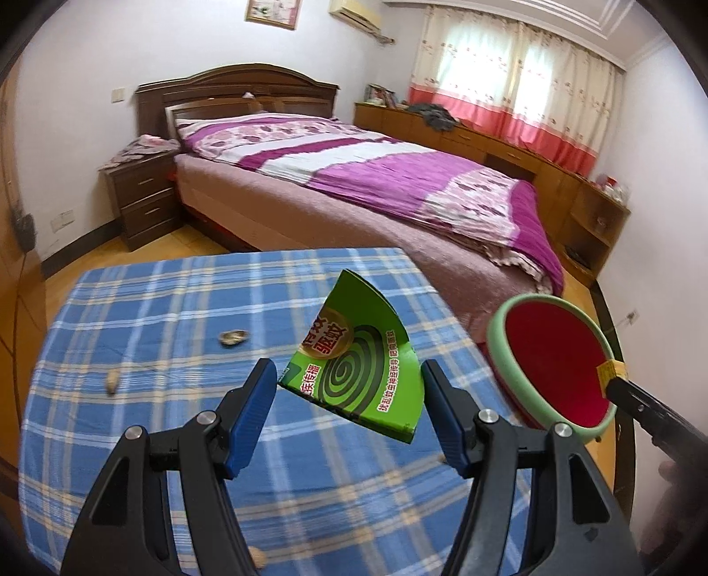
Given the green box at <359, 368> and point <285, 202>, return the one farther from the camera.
point <285, 202>
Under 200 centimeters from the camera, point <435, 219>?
Yes.
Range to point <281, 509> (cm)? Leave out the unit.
14.8
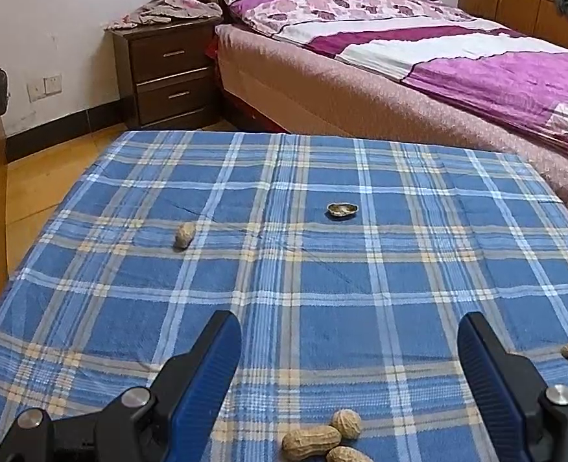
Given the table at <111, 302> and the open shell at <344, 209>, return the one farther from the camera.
open shell
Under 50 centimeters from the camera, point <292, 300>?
Yes.
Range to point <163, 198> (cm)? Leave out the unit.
39.3
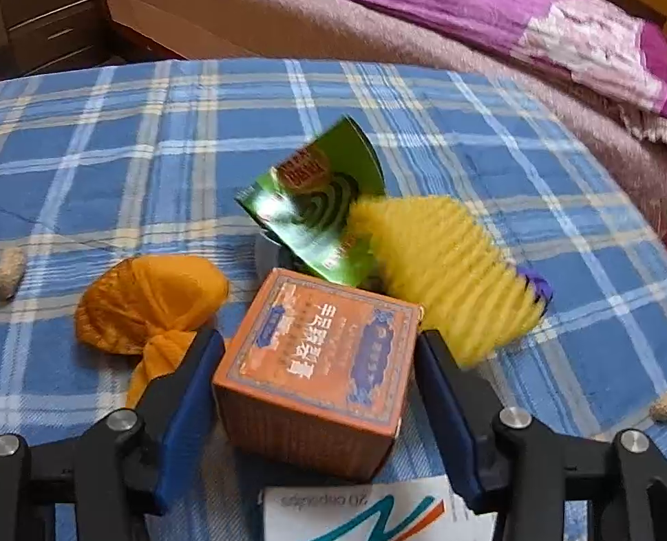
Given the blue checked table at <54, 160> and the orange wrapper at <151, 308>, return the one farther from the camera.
blue checked table
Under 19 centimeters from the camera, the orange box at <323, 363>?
Yes.
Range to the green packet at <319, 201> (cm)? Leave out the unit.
18.4
